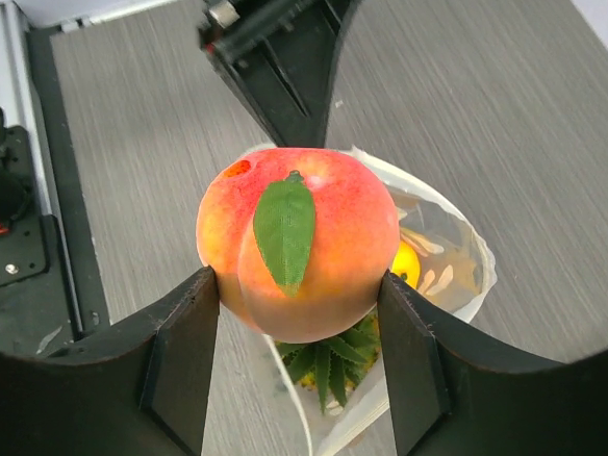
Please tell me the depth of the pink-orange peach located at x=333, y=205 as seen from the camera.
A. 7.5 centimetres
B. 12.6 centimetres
B.
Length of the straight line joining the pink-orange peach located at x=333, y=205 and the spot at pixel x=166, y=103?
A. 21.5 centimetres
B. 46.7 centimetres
B.
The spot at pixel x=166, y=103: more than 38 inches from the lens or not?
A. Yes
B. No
B.
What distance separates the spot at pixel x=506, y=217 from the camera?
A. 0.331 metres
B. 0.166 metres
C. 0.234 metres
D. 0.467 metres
D.
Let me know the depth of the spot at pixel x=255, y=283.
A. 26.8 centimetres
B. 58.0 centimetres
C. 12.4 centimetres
C.
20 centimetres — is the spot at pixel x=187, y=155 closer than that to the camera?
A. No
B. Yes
A.
